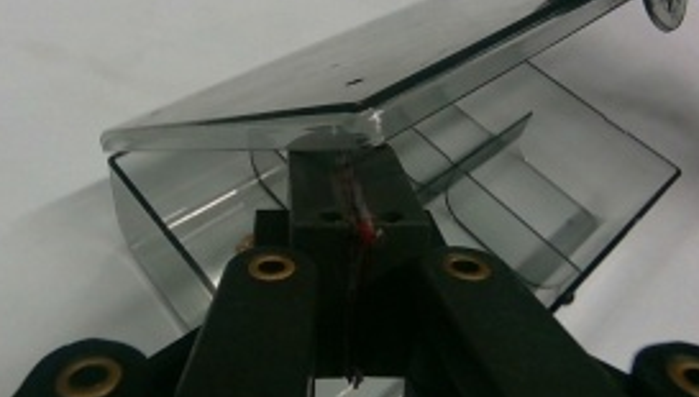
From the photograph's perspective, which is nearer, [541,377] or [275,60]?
[541,377]

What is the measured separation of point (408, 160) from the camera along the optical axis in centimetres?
24.9

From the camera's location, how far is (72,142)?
0.731 ft

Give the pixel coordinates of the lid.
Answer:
(357,78)

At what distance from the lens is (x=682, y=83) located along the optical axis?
0.368 meters

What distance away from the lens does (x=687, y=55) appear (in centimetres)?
39.4

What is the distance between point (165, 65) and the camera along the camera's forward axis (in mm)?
264

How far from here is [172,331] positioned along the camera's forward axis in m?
0.187

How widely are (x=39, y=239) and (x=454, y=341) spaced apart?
0.588 ft

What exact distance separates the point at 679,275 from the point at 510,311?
0.770 feet

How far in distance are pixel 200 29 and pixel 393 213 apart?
241 millimetres

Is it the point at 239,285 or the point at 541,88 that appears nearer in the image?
the point at 239,285

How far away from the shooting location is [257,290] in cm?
6.8

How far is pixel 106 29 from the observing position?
0.884ft

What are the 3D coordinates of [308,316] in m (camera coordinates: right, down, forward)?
(-0.005, 0.013, 0.064)

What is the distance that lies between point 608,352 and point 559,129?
9.8cm

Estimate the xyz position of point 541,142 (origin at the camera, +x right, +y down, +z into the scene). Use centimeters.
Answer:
(9.1, -2.8, 27.7)

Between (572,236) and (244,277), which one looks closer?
(244,277)
